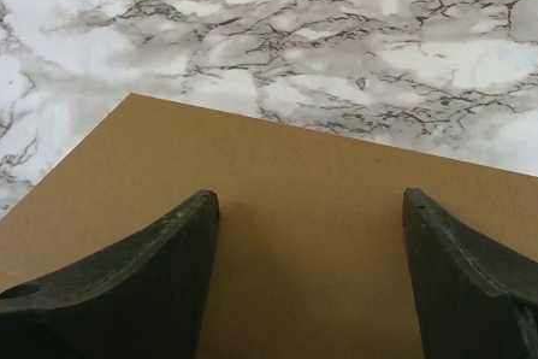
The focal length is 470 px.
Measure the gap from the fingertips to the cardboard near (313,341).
roughly 1.6 inches
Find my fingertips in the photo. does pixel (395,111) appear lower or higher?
higher
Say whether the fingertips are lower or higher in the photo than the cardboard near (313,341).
higher
